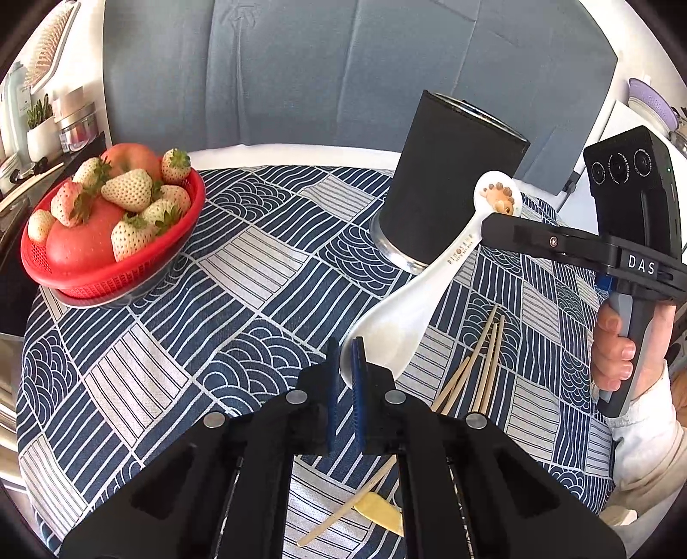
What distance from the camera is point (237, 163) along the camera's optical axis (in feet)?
1.097

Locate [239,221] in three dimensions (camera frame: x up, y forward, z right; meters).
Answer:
(0.061, 0.256, -0.107)

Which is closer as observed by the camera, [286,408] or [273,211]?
[286,408]

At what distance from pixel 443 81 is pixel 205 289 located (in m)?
0.470

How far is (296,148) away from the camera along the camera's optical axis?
38.7 centimetres

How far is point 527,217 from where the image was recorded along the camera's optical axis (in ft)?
1.417

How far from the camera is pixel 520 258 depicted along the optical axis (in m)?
0.328

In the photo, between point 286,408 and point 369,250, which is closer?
point 286,408

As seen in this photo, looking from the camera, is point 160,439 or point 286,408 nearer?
point 286,408

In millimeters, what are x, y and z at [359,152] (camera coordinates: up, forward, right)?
(220, 420, 30)

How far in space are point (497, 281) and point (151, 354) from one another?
35.4cm

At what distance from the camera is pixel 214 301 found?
191 millimetres

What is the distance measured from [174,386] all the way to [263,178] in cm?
26.9

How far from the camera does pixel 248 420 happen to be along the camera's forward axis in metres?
0.070

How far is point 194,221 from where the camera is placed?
0.540ft

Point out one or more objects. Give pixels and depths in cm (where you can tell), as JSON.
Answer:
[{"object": "white spoon", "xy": [412, 314]}, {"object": "counter", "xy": [241, 275], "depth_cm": 21.3}]

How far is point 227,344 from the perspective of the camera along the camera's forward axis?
0.565ft
